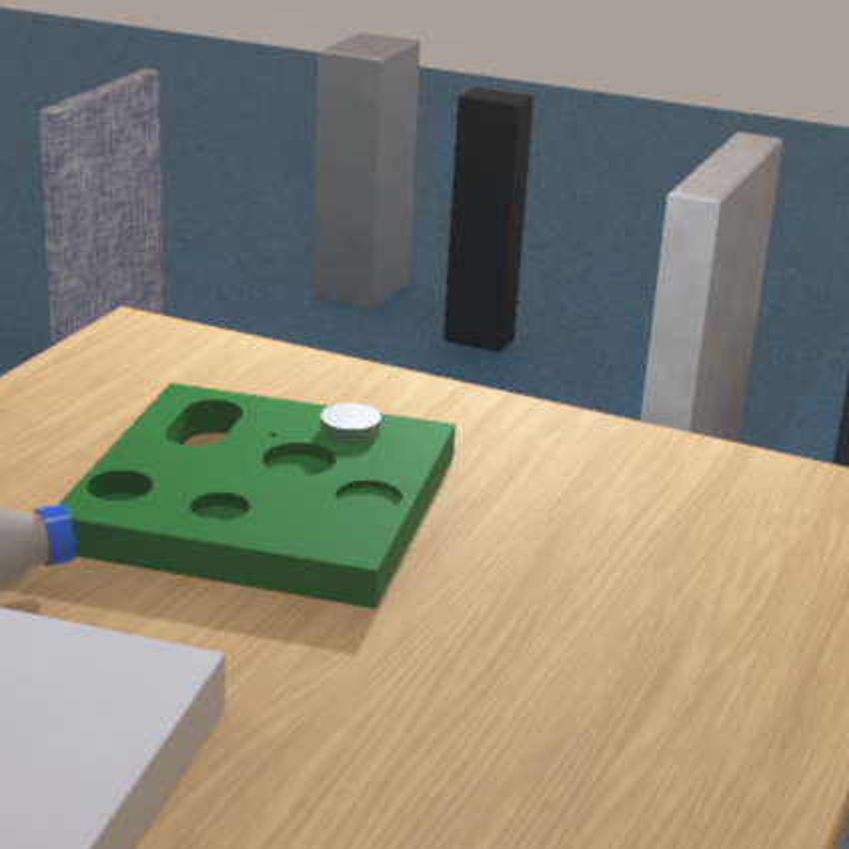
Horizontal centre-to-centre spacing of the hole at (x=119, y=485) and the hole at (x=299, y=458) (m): 0.104
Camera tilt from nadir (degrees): 65
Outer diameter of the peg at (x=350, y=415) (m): 0.034
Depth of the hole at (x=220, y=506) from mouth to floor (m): 0.008
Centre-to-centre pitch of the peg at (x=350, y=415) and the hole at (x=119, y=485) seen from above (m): 0.146
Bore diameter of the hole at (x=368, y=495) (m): 0.036
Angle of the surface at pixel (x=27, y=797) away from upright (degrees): 90
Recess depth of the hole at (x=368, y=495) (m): 0.005
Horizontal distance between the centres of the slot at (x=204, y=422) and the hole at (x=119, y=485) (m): 0.092
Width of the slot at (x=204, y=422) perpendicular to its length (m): 0.036
